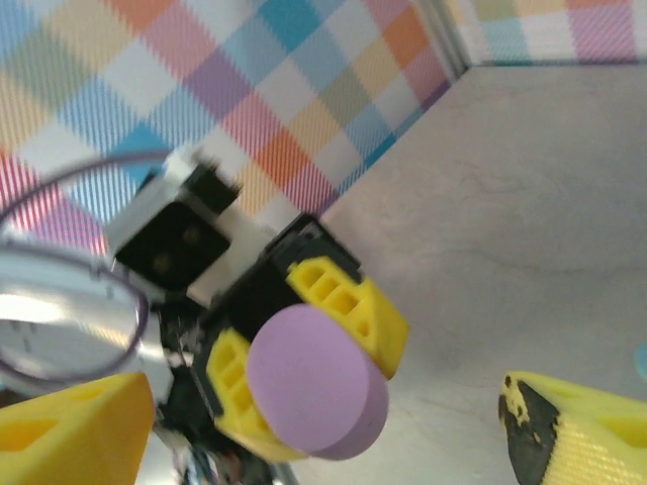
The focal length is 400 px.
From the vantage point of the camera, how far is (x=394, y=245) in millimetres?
611

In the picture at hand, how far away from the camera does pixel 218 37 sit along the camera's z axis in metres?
0.651

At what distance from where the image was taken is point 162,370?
464mm

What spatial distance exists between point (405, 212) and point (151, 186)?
1.694ft

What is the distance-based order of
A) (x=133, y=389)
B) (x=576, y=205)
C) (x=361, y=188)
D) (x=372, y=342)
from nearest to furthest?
(x=133, y=389) < (x=372, y=342) < (x=576, y=205) < (x=361, y=188)

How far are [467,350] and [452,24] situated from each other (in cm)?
66.7

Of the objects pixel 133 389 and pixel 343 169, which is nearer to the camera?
pixel 133 389

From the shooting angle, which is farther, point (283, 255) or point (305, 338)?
point (283, 255)

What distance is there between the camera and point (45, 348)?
0.393 meters

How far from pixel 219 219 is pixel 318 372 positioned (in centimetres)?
9.9

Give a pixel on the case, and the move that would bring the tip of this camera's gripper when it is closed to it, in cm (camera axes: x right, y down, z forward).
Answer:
(318,378), offset (-0.1, 1.1, 4.3)

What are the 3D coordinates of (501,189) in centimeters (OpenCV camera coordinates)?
(25.6, -7.6, 55.2)

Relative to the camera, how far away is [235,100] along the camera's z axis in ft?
2.287

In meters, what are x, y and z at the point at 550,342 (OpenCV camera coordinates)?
(0.229, 0.097, 0.389)

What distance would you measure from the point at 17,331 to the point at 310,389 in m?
0.377

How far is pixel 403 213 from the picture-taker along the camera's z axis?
2.115 feet

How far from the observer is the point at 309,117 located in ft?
2.516

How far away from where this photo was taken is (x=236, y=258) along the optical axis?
0.213 m
